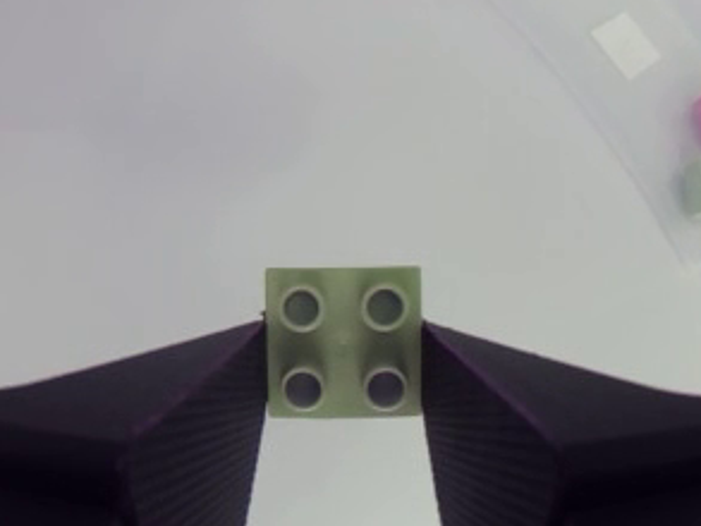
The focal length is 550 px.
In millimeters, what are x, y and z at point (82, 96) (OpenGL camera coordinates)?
(-157, 93, -280)

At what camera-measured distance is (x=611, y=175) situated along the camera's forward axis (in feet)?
0.932

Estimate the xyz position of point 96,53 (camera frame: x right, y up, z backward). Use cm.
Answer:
(-15.4, 12.2, -28.5)

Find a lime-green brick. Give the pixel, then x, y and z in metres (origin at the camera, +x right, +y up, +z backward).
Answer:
[343,345], at (-0.001, -0.016, -0.104)

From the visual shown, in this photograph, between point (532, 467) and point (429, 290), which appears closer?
point (532, 467)

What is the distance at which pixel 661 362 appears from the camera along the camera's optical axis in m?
0.267

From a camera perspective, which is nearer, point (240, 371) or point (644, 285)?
point (240, 371)

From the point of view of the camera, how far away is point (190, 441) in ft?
0.201

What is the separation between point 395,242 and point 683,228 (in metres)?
0.173

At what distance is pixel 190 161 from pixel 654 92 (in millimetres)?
284

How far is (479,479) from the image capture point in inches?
2.67

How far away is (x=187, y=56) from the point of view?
0.286m

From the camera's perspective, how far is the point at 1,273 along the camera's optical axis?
0.261 m

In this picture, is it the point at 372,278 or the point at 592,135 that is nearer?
the point at 372,278

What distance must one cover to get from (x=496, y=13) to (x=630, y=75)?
0.095m

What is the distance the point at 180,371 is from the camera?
0.223 feet

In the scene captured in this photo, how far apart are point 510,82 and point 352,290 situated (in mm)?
234

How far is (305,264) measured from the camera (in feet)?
0.883
